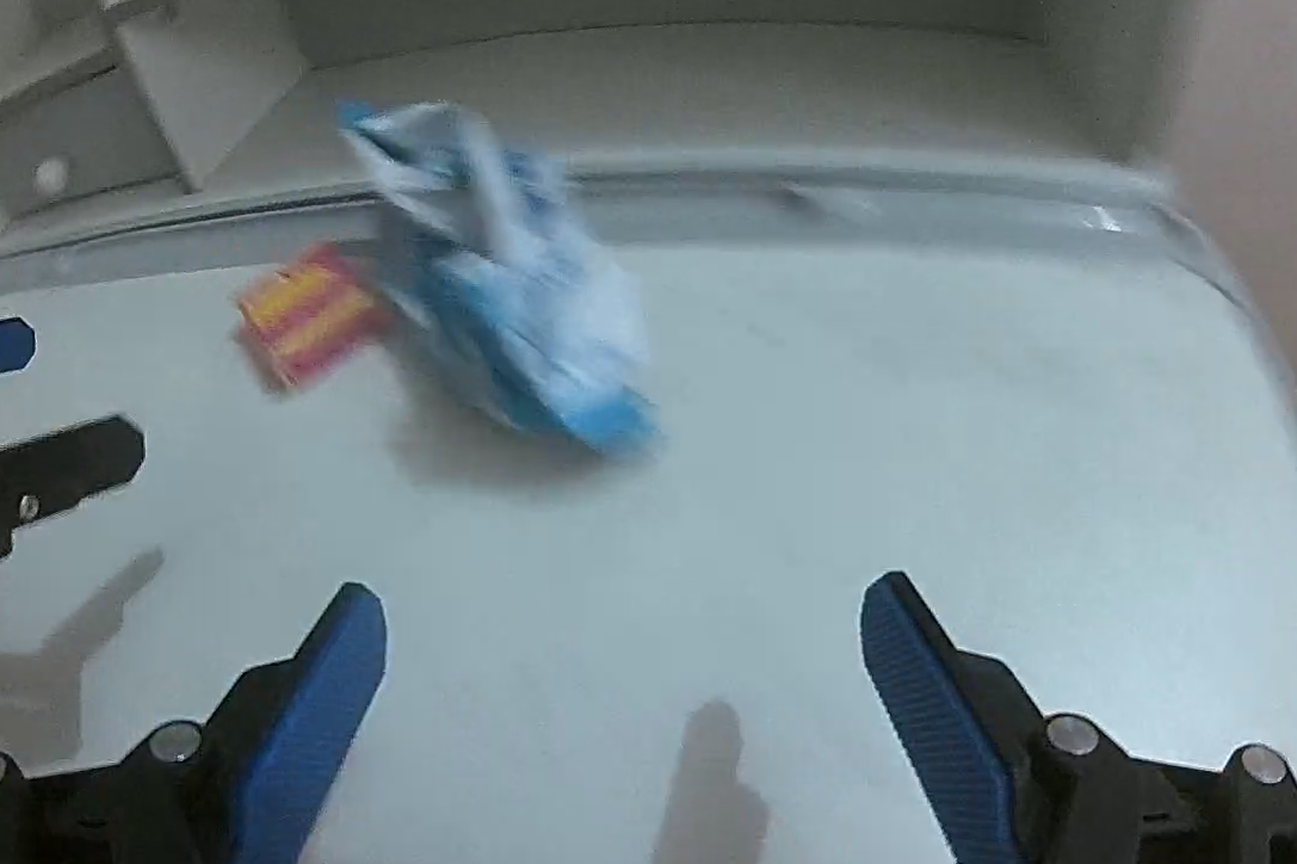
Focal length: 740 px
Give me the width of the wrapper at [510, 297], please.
Best guess: 6.3 centimetres.
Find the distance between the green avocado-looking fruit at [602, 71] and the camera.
I can't spot any green avocado-looking fruit.
